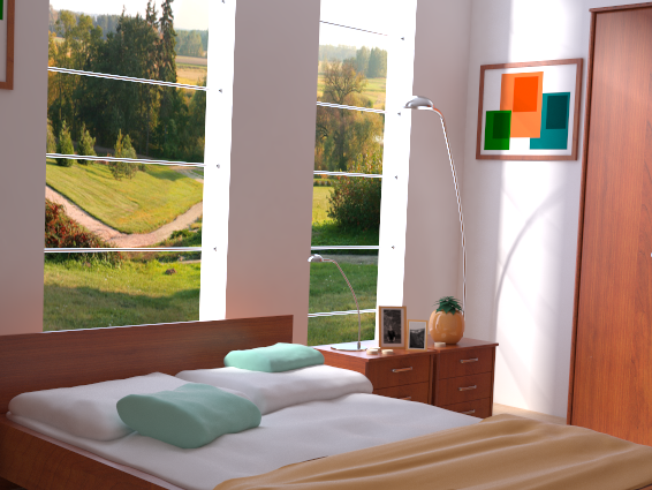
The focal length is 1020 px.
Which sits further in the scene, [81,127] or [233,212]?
[81,127]

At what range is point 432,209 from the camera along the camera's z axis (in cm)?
557

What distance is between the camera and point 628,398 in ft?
14.7

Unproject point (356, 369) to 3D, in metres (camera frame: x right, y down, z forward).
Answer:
(0.13, 0.53, 4.30)

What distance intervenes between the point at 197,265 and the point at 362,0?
2.20 meters

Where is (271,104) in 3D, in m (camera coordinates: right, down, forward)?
(-0.25, -0.65, 4.73)

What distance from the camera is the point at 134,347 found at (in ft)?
13.1

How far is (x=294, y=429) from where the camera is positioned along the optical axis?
11.1ft

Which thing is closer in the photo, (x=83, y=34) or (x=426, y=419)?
(x=426, y=419)

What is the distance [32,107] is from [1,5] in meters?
0.38

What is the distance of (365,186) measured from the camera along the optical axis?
7349mm

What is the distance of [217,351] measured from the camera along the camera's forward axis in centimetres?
428

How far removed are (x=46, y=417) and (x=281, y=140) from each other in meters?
1.87

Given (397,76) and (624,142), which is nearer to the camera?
(624,142)

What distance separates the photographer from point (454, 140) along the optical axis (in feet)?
18.6

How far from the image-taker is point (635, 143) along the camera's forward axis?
175 inches

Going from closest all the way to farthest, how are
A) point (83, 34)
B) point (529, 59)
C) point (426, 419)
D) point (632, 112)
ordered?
point (426, 419)
point (632, 112)
point (529, 59)
point (83, 34)

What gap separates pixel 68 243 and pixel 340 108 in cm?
213

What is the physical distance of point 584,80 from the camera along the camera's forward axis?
16.9 ft

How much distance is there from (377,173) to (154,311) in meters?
1.88

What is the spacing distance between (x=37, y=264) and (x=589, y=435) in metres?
2.15

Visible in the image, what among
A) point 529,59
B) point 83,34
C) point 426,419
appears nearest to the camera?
point 426,419

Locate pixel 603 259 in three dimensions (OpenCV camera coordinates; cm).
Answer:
(125, 7, 457)
